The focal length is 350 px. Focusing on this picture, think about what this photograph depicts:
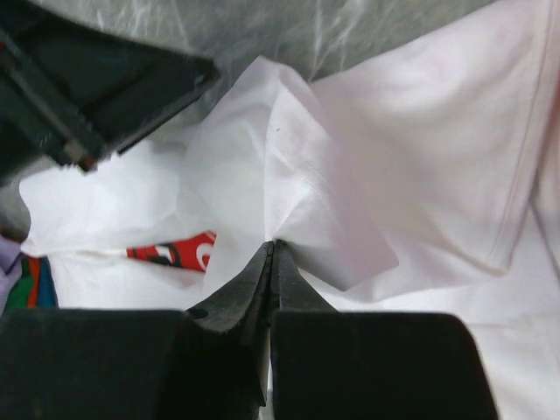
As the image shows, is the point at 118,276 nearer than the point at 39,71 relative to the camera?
No

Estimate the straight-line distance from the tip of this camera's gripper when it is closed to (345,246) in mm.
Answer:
31

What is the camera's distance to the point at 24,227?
565mm

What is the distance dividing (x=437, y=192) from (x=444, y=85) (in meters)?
0.06

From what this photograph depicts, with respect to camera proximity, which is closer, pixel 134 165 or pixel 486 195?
pixel 486 195

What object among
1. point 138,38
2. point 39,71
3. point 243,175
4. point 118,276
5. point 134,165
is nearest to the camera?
point 39,71

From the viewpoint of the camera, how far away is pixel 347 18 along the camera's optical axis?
0.21 meters

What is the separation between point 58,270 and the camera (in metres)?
0.51

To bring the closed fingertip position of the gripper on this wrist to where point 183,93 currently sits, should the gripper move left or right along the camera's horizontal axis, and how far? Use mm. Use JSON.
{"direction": "left", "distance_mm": 52}

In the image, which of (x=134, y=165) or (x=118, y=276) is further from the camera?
(x=118, y=276)

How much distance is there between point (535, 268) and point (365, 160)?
0.11 meters

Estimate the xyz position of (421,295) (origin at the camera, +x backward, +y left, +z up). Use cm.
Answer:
(-21.0, -8.3, -5.3)

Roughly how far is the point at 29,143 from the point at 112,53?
0.221 ft

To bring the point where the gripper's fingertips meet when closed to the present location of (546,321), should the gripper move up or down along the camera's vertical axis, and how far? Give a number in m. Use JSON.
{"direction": "down", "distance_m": 0.041}

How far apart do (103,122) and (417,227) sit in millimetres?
185

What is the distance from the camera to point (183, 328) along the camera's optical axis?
0.03m

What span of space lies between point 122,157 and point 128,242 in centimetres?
9.9

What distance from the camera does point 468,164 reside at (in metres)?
0.19

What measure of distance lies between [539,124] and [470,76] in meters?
0.04

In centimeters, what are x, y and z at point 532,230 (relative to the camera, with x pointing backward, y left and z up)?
(-17.8, -12.9, -1.2)

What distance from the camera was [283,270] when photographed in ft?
0.35

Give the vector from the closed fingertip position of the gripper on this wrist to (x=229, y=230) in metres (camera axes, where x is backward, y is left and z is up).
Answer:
(-0.128, 0.041, 0.001)

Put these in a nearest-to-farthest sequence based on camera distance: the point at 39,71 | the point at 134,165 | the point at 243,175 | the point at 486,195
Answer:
the point at 39,71, the point at 486,195, the point at 243,175, the point at 134,165

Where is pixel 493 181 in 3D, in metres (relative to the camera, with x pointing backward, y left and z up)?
(-0.184, -0.111, 0.014)

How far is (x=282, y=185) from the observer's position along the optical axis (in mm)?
154

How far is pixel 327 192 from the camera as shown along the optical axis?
0.15 meters

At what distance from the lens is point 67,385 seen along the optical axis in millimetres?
30
